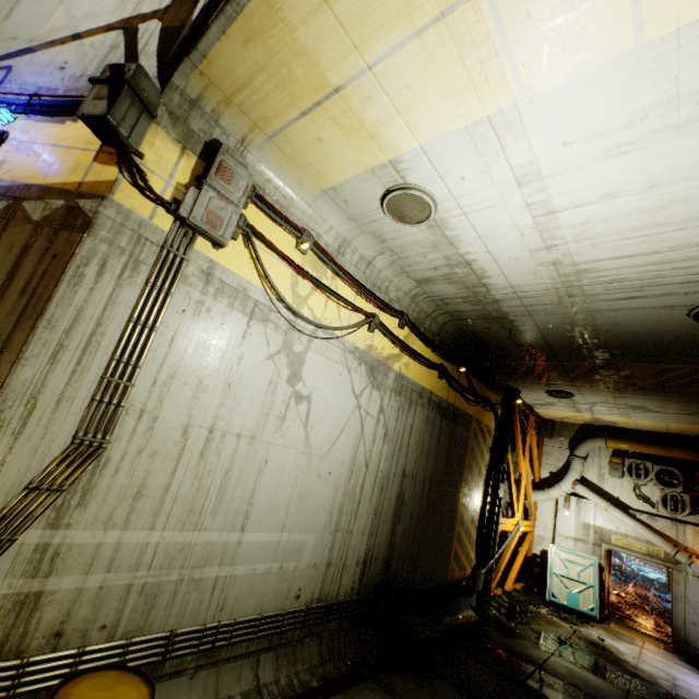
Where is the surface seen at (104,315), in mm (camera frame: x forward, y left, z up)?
(3707, 2601, 365)

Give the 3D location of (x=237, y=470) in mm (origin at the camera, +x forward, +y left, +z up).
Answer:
(4836, 1549, -1670)

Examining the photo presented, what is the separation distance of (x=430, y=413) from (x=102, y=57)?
8.51m

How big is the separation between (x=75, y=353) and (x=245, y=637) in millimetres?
4415

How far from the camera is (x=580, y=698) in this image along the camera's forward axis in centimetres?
707

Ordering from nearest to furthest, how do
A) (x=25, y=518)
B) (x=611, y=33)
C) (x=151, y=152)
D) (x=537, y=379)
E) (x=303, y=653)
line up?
(x=611, y=33) → (x=25, y=518) → (x=151, y=152) → (x=303, y=653) → (x=537, y=379)

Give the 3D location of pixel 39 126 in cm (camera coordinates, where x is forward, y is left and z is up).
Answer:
(417, 370, 267)

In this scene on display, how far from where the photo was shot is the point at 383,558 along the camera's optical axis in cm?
727

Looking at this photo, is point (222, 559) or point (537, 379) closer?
point (222, 559)

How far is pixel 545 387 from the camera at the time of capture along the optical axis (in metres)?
11.9

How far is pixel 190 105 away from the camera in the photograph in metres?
4.30

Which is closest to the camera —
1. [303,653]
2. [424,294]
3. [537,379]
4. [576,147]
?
[576,147]

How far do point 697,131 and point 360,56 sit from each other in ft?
10.9

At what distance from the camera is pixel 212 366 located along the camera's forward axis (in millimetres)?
4570

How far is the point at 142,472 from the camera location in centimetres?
397

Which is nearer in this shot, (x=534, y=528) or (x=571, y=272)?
(x=571, y=272)

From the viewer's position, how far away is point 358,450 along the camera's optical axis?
6.69m

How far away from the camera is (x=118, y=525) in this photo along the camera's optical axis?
3.80 m

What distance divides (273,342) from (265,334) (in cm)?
18

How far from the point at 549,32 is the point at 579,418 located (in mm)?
15314

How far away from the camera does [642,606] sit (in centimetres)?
1555

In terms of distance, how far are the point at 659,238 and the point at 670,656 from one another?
1404cm
